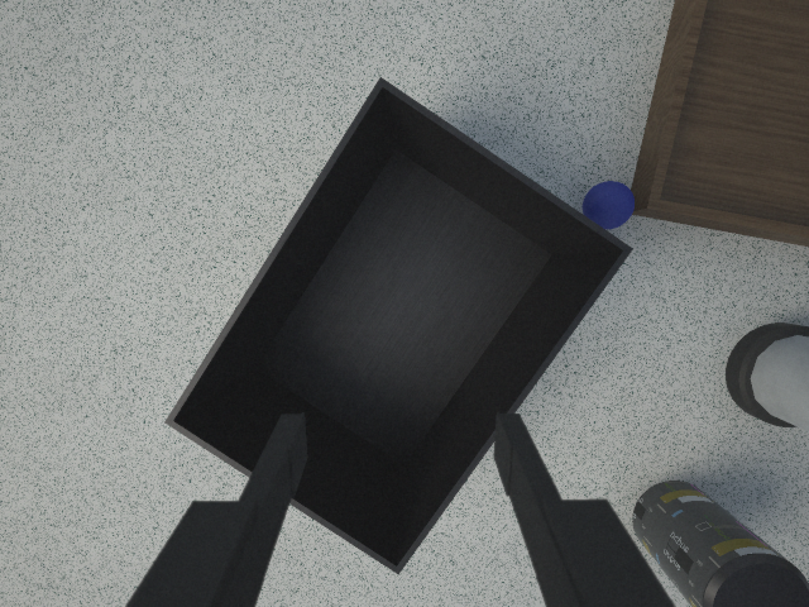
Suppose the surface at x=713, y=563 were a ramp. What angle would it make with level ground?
90 deg
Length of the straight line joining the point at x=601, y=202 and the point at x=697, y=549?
27.2 centimeters
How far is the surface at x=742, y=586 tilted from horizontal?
0 deg
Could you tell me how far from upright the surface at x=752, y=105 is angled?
90 deg
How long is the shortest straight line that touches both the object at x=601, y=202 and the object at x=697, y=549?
23.7 centimeters
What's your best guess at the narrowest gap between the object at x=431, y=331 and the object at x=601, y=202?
3.3 centimeters
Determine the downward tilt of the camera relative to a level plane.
84 deg
